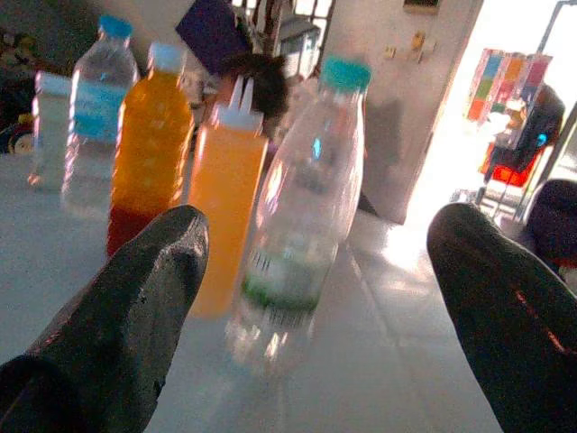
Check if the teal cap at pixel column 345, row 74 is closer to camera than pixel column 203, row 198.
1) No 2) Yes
2) Yes
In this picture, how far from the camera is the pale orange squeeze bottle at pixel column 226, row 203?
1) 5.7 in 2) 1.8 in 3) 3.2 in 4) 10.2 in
4) 10.2 in
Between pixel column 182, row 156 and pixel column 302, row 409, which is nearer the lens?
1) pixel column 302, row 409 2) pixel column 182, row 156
1) pixel column 302, row 409
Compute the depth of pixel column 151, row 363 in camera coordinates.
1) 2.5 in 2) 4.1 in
1) 2.5 in
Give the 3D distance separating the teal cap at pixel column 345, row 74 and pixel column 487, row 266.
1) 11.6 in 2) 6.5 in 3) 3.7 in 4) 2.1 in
2) 6.5 in
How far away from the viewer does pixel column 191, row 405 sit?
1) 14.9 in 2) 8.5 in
2) 8.5 in
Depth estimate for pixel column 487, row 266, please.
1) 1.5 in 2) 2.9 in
2) 2.9 in
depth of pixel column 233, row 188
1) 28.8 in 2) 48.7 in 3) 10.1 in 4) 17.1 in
3) 10.1 in
